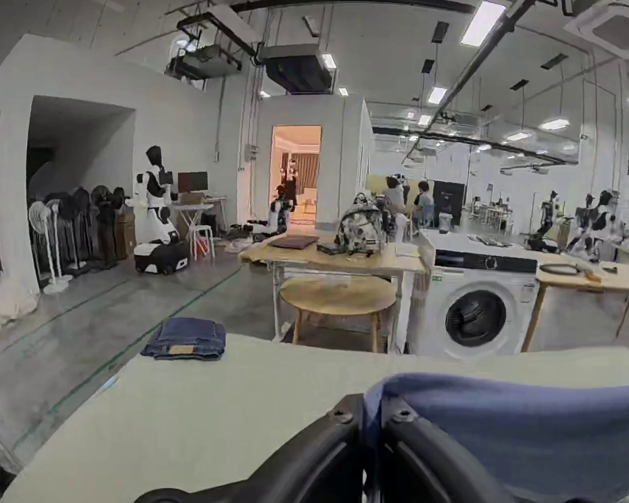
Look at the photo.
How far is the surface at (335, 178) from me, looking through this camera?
about 6112 mm
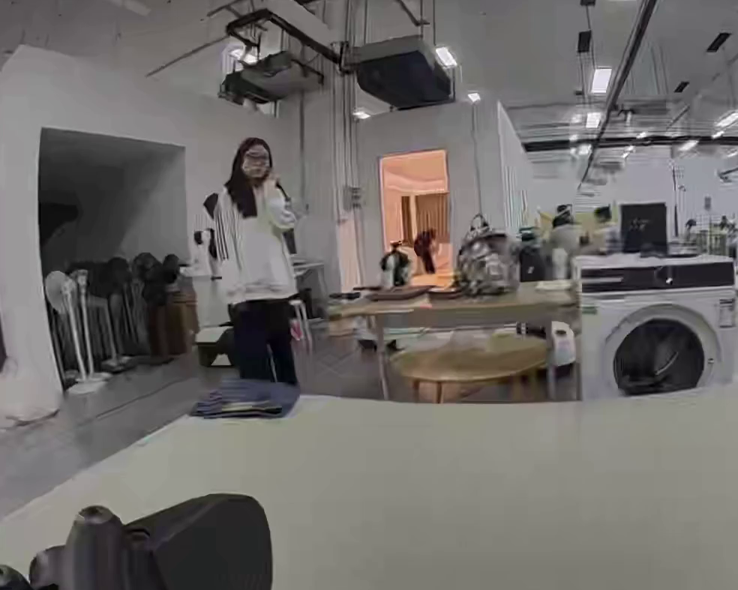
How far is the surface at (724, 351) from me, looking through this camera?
about 1123 mm
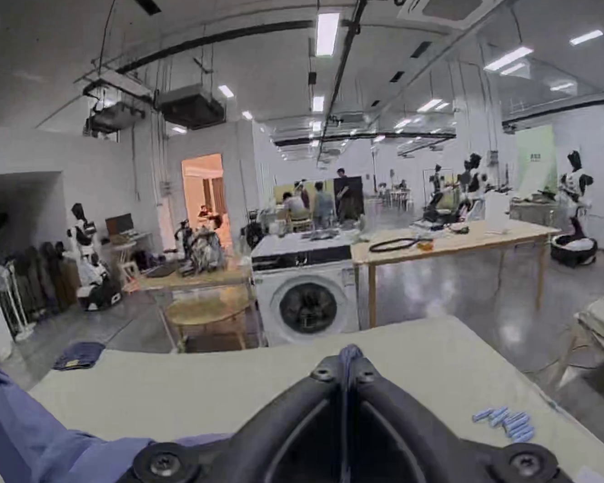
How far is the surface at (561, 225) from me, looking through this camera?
about 2797 mm
